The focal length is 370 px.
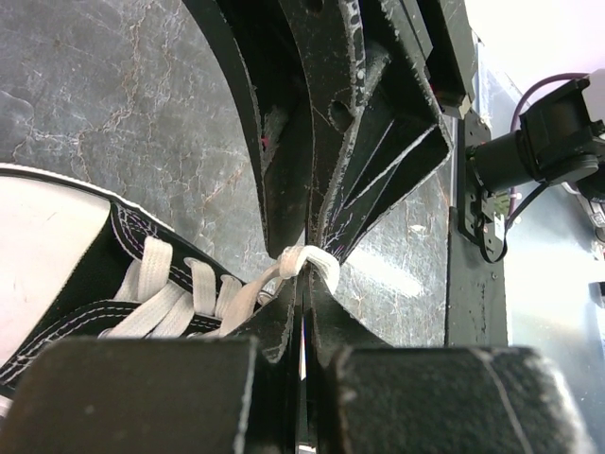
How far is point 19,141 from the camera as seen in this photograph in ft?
0.552

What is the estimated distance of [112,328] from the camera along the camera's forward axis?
13.4 cm

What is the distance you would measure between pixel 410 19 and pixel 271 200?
8.5 cm

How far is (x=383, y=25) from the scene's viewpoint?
3.56 inches

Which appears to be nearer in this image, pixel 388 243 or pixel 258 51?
pixel 258 51

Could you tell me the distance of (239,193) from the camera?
239 mm

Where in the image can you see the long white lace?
(312, 261)

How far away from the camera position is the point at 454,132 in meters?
0.474

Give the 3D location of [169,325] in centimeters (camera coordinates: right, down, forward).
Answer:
(-5.3, 3.8, 14.2)

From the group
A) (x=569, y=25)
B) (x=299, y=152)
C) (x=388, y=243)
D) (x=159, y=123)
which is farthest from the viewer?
(x=569, y=25)

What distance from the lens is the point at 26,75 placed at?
17.7 centimetres

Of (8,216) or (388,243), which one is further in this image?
(388,243)

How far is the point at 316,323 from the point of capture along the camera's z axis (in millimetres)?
89

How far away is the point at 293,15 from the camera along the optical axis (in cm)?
8.9

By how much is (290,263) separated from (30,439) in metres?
0.094

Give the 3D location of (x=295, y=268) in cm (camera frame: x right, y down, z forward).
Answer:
(-0.4, 1.3, 12.1)

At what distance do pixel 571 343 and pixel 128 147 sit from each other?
0.643 meters

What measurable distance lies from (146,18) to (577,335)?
0.695 meters
